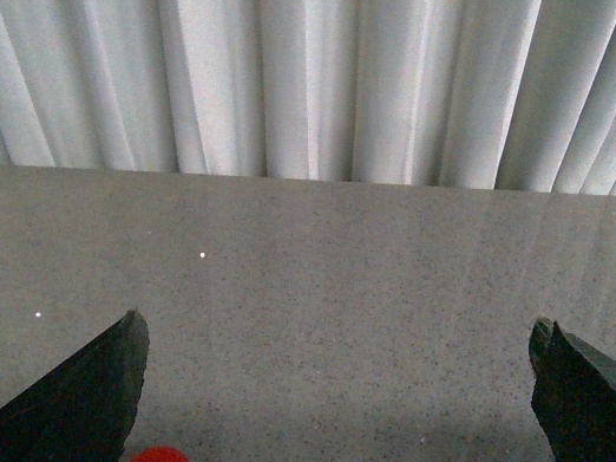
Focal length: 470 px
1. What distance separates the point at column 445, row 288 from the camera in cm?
The distance from the camera to the point at column 445, row 288 is 50 cm.
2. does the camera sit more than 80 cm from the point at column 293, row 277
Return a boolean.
false
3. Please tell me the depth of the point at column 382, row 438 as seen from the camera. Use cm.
The range from the camera to the point at column 382, row 438 is 35 cm.
